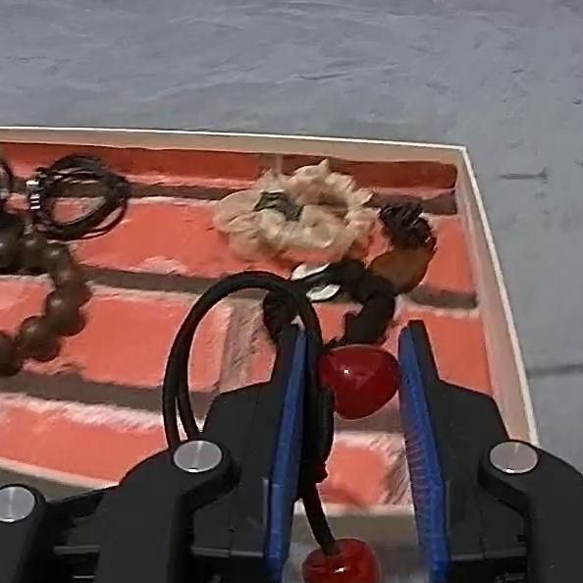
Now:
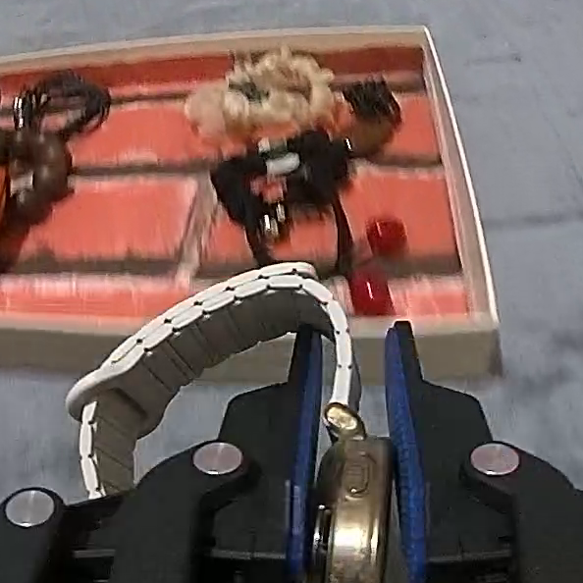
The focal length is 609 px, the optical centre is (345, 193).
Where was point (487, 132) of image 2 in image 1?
[518, 266]
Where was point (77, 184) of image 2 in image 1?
[98, 290]
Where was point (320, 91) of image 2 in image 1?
[356, 213]
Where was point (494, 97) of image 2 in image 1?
[523, 223]
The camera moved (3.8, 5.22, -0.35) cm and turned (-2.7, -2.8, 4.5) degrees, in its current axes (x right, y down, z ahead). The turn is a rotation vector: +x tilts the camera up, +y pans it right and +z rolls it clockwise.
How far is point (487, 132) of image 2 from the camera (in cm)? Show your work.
In image 1: (518, 266)
Lens distortion: too large to triangulate
Depth ≈ 34.0 cm
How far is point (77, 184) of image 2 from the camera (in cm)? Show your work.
In image 1: (98, 290)
Lens distortion: too large to triangulate
Depth ≈ 31.5 cm
